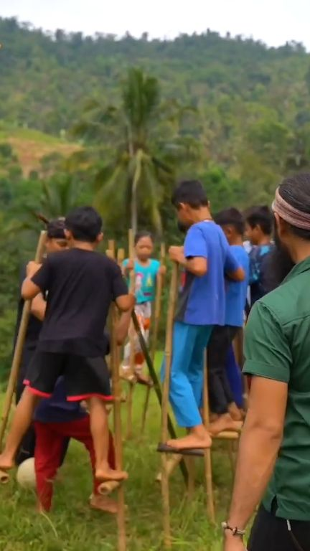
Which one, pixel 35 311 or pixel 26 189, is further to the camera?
pixel 26 189

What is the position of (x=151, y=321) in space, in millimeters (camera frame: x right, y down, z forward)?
(-33, 466, 8547)

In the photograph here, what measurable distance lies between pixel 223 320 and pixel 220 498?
1280 mm

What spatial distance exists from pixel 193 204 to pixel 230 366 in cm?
140

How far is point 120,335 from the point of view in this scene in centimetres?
450

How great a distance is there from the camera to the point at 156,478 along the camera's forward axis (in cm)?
541

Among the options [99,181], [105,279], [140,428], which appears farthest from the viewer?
[99,181]

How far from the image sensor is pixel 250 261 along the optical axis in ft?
19.5

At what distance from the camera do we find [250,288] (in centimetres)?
606

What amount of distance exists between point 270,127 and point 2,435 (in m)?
44.1

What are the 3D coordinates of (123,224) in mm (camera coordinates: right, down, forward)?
(-1098, -1740, 29203)

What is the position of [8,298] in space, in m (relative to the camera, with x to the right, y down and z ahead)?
(-4.26, 0.66, 24.62)

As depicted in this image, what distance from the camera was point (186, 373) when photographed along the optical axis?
4.84 metres

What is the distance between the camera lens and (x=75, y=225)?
4.36 m

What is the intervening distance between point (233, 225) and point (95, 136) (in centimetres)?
2691

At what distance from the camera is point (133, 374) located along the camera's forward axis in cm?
635

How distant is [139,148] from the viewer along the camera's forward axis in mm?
30688

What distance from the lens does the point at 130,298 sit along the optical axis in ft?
14.3

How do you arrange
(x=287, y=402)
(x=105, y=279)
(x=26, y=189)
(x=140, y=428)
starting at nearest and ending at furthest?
(x=287, y=402)
(x=105, y=279)
(x=140, y=428)
(x=26, y=189)

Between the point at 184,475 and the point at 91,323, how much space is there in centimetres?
162

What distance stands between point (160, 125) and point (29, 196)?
8.14 meters

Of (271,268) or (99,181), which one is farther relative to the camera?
(99,181)

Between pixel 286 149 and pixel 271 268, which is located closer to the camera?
pixel 271 268
